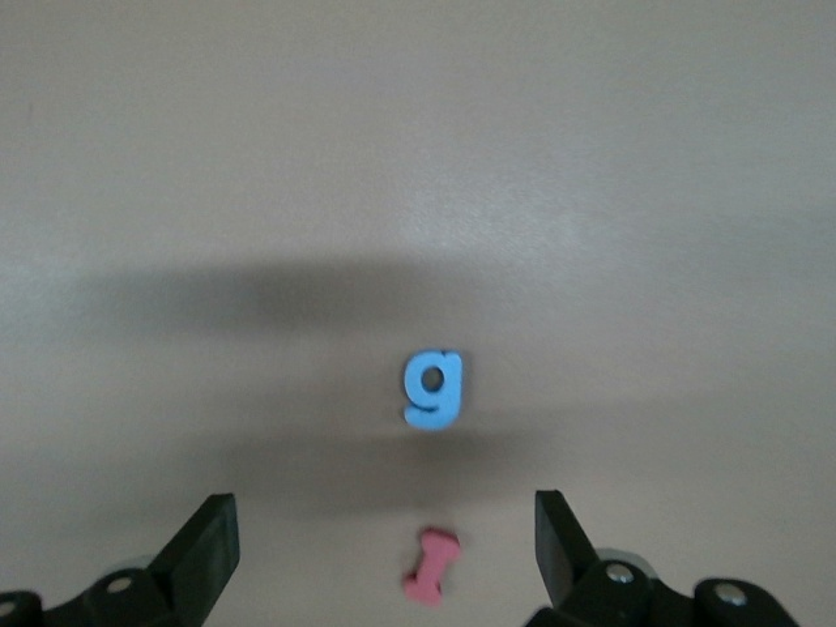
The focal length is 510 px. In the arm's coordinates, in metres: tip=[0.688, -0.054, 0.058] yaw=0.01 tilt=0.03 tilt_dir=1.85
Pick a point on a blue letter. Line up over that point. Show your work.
Blue letter: pixel (434, 410)
Spot straight below the gripper: (395, 439)
Offset right in the image ≈ 0.017 m
Offset up in the image ≈ 0.013 m
Image right, in the arm's axes = (cos(yaw), sin(yaw)) = (cos(0.01), sin(0.01)) = (1.000, 0.010)
Image up, in the arm's axes = (-sin(yaw), cos(yaw)) = (-0.010, 1.000)
Move = offset right × image right + offset up × image up = 0.017 × (1.000, 0.010) + 0.013 × (-0.010, 1.000) = (0.017, 0.013) m
Target = tip + move = (0.688, -0.054) + (0.017, 0.013) = (0.705, -0.041) m
Length of the move = √(0.017² + 0.013²) = 0.021 m
Already lined up (within 0.02 m)? 0.021 ≥ 0.02, so no
